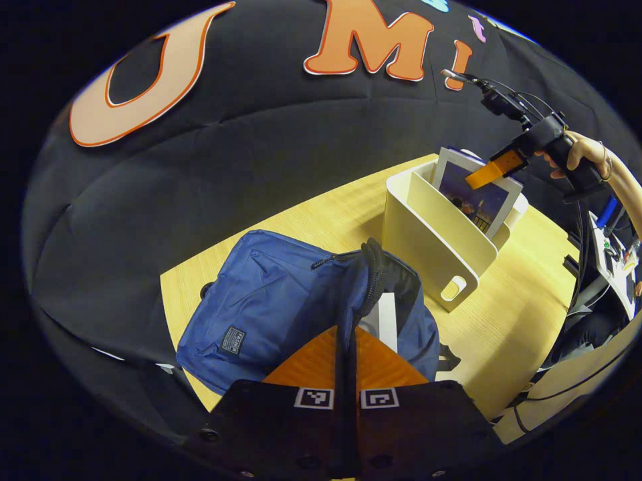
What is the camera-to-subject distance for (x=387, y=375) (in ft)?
0.258

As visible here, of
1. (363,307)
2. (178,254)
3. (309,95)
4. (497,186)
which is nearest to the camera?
(363,307)

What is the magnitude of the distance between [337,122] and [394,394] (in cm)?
50.3

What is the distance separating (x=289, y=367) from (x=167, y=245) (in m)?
0.445

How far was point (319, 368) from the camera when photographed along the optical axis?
8.8 centimetres

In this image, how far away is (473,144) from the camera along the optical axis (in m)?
0.673

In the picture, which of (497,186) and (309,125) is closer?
(497,186)

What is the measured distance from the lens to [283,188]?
48.0 centimetres

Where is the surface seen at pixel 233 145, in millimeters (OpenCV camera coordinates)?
(-160, -193, 326)

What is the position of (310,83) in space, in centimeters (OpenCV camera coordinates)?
(-2.7, -33.0, 29.4)

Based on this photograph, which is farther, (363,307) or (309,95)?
(309,95)

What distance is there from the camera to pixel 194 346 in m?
0.220

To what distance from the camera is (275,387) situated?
0.066m

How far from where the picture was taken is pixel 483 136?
2.186ft

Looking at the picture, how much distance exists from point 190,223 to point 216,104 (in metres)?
0.273

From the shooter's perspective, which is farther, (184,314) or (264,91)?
(184,314)

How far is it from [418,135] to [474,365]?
28.81 inches

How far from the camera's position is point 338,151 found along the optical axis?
480mm

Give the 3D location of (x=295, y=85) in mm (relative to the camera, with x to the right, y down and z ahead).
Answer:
(-54, -314, 285)

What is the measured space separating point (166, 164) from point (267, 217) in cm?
29.3

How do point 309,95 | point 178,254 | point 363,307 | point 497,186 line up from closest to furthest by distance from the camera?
point 363,307
point 497,186
point 309,95
point 178,254

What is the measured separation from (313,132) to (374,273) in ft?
1.263

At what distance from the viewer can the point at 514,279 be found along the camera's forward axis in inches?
13.46
